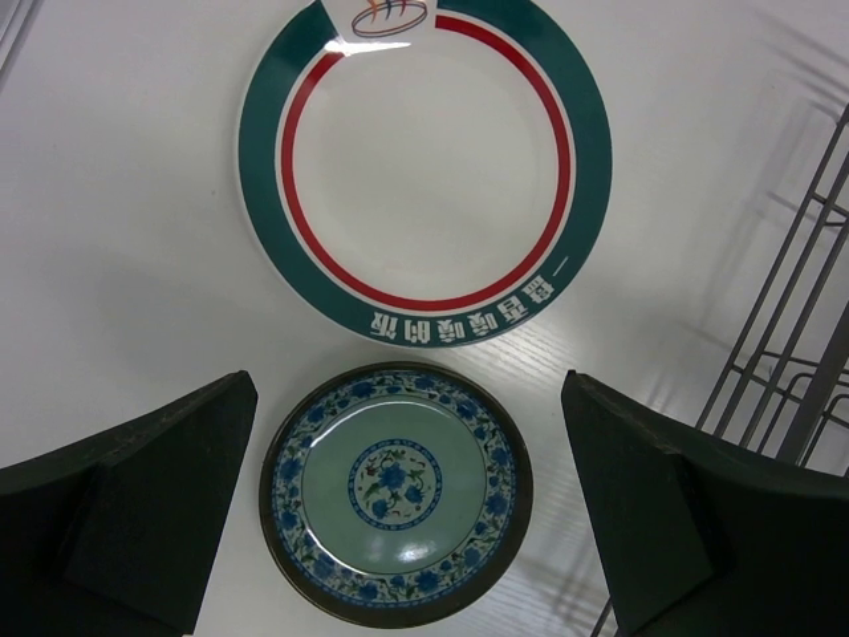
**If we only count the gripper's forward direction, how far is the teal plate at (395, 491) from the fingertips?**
34 millimeters

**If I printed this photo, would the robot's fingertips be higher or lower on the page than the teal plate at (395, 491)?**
higher

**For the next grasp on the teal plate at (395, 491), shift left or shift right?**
left

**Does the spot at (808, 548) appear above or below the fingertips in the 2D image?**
below

